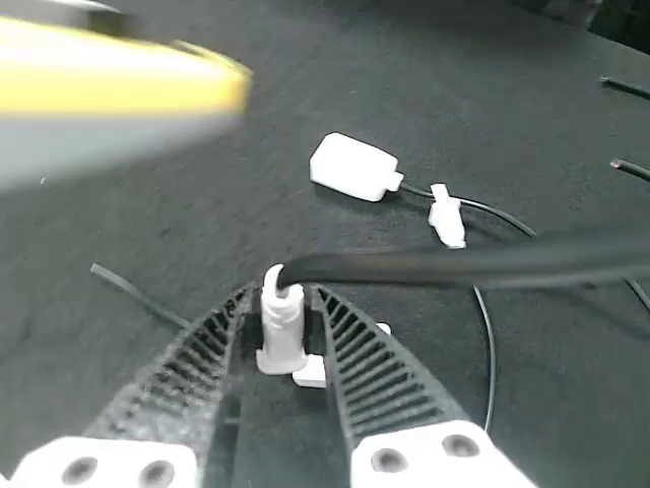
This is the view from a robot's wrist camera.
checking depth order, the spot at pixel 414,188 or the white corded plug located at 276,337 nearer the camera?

The white corded plug located at 276,337

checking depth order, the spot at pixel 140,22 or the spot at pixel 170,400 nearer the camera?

The spot at pixel 170,400

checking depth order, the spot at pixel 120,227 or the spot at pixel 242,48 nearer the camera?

The spot at pixel 120,227

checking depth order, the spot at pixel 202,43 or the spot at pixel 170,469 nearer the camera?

The spot at pixel 170,469

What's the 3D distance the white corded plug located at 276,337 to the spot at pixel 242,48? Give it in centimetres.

33.4 centimetres

